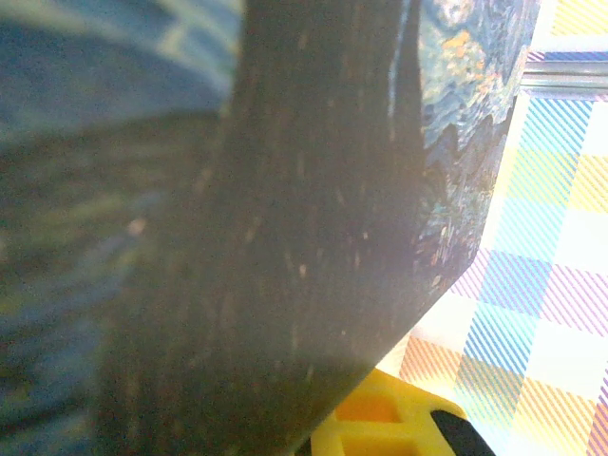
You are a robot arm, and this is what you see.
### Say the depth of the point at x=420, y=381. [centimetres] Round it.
approximately 61 cm

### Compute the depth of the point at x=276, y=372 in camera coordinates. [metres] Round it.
approximately 0.05 m

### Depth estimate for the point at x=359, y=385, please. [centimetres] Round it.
approximately 7 cm

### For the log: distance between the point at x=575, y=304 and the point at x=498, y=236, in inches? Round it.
approximately 6 in

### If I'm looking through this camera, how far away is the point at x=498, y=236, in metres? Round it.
approximately 0.60 m

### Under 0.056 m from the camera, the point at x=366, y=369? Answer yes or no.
no

